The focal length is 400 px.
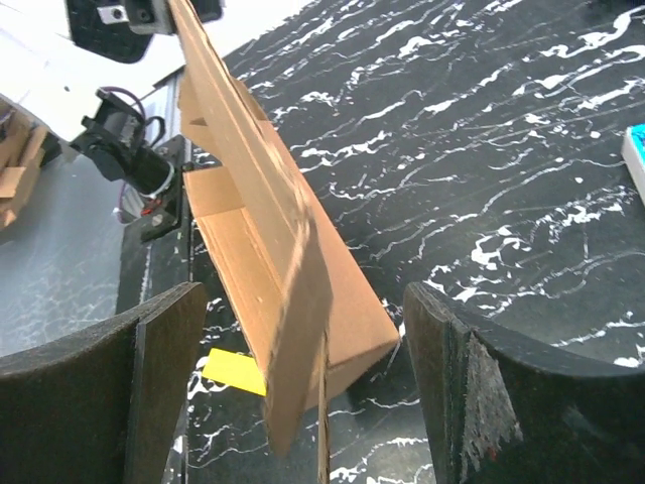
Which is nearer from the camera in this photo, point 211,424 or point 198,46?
point 198,46

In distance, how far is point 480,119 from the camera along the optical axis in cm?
40.4

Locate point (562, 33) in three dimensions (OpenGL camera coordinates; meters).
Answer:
(0.250, 0.221, -0.409)

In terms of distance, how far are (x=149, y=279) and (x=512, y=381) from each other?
0.525m

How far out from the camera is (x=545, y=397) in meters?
0.061

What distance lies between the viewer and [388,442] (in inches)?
11.81

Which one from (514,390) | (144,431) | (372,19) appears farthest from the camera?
(372,19)

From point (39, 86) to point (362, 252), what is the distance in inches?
16.01

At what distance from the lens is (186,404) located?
0.399m

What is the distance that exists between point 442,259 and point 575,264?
10.1 cm

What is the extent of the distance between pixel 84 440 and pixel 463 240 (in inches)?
12.70

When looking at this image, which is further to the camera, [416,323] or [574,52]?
[574,52]

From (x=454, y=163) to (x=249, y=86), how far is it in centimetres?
39.5

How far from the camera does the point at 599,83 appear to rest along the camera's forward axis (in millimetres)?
363

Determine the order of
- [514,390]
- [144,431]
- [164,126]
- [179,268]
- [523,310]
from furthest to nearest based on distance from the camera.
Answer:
[164,126] → [179,268] → [523,310] → [144,431] → [514,390]

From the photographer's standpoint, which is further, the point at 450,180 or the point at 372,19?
the point at 372,19

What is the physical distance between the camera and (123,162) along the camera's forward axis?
1.702ft

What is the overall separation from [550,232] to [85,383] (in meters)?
0.336

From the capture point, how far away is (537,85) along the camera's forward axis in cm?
39.2

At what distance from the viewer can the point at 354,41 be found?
1.866 feet

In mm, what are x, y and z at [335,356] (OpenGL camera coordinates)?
(7, -62, -221)

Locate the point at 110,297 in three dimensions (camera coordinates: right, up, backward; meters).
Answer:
(-0.292, -0.072, -0.541)

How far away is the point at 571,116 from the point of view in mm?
359
